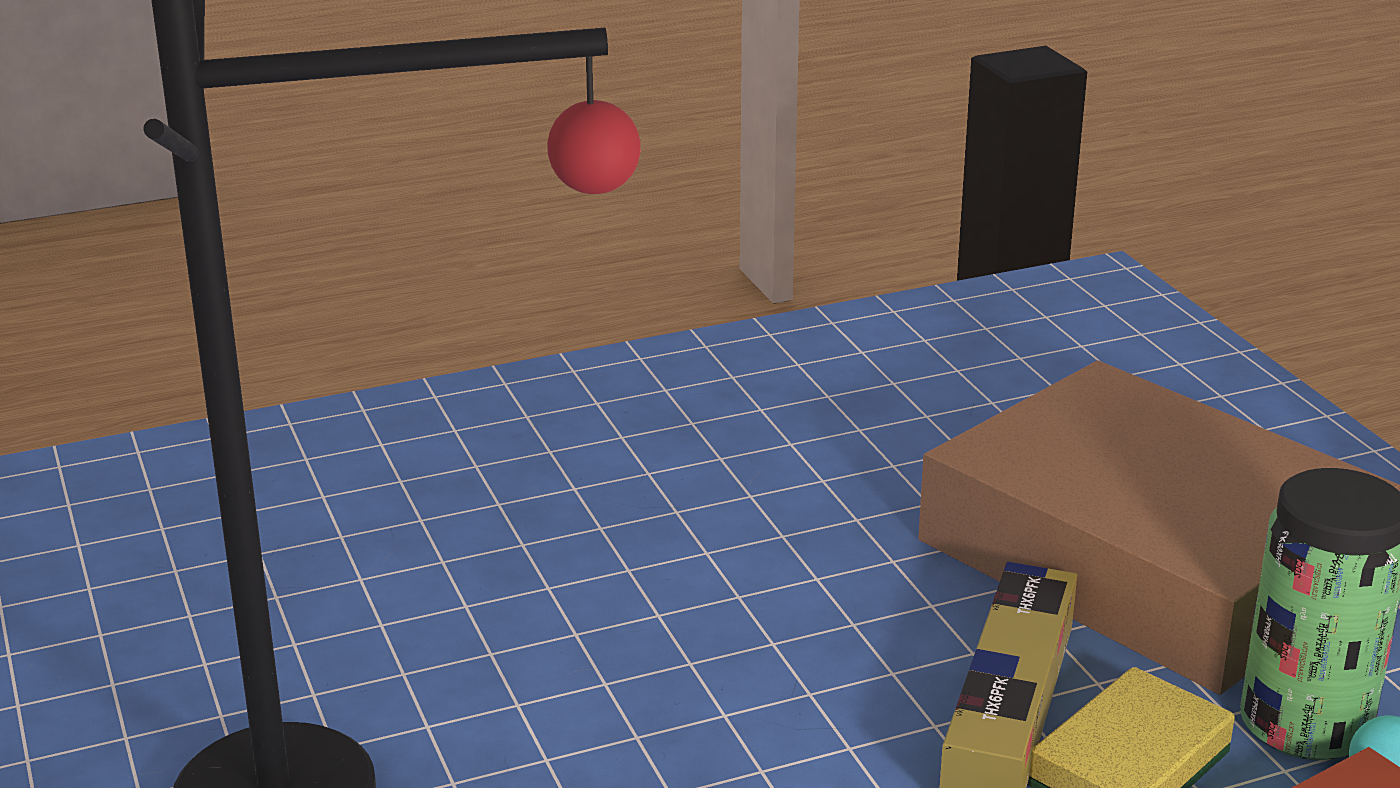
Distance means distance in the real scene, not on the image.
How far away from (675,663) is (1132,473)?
1.005ft

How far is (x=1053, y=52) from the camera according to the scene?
104.86 inches

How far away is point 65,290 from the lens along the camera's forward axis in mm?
3468

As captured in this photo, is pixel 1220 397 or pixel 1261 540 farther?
pixel 1220 397

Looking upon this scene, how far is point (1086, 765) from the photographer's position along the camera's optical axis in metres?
1.07

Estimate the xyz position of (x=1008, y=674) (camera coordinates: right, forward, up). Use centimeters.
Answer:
(16.9, 112.2, -15.3)

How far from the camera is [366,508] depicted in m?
1.35

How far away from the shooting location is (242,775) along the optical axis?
108.8 cm

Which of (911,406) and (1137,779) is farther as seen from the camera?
(911,406)

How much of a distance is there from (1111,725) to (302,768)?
43.4cm

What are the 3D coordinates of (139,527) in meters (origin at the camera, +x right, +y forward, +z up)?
(-0.363, 1.328, -0.086)

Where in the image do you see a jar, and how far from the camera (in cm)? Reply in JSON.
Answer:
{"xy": [1323, 612], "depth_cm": 106.9}

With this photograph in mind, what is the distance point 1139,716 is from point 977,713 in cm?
9.3

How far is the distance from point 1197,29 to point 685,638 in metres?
3.73

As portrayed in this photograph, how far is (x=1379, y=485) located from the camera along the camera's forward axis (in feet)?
3.56

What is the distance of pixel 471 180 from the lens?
388.2cm

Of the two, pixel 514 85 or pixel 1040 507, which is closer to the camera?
pixel 1040 507

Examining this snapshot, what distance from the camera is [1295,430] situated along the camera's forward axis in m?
1.44

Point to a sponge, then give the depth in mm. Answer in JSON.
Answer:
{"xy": [1134, 739], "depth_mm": 1094}
